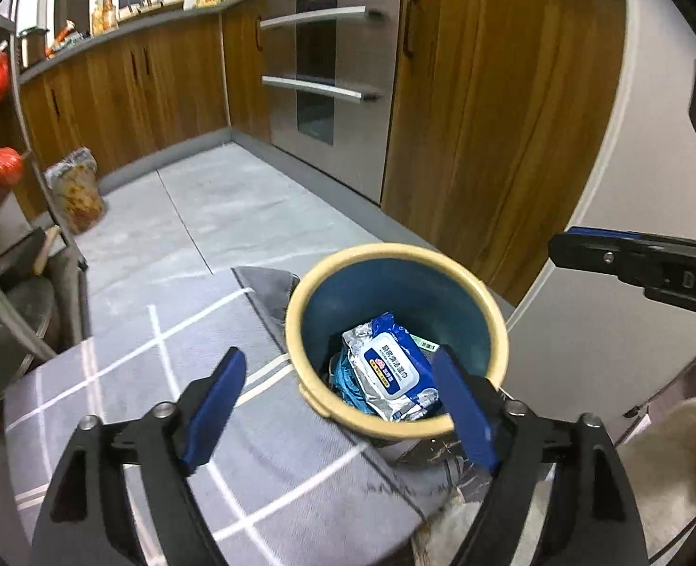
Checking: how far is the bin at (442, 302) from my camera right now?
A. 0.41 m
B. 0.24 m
A.
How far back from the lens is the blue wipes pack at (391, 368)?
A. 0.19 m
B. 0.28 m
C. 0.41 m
C.
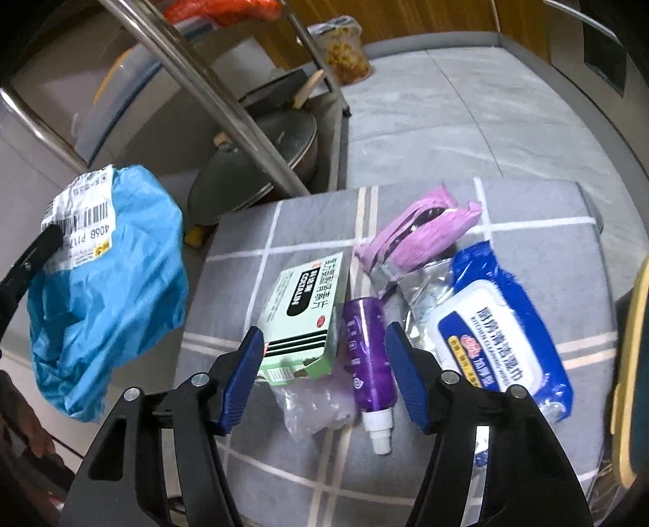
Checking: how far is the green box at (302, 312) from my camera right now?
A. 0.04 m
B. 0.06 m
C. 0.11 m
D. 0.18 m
D.
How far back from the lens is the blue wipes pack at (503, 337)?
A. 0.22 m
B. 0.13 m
B.
